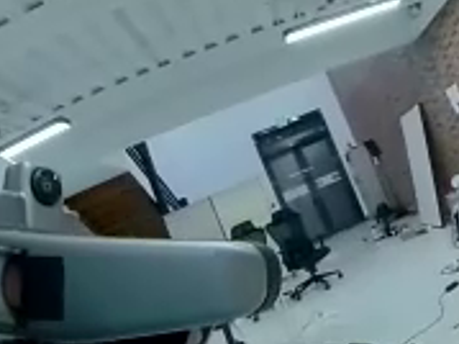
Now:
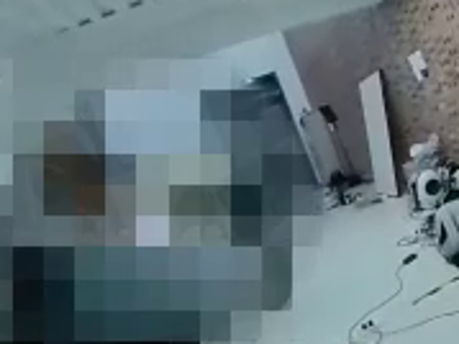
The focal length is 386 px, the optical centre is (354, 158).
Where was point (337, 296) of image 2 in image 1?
[382, 322]
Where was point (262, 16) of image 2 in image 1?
[306, 59]
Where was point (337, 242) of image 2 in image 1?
[383, 272]
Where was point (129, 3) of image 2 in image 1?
[183, 54]
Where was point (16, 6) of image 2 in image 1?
[81, 59]
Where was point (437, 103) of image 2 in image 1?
out of view
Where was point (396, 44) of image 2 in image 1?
[433, 79]
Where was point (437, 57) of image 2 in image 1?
out of view
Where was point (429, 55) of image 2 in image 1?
out of view
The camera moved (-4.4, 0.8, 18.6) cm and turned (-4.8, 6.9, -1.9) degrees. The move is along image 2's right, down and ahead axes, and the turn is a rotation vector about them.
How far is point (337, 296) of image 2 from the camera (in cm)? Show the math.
Same point in image 1: (382, 322)
Lens distortion: too large to triangulate
Estimated depth: about 268.4 cm
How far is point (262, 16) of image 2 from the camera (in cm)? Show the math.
Same point in image 1: (306, 59)
Lens distortion: too large to triangulate
Estimated depth: about 392.4 cm
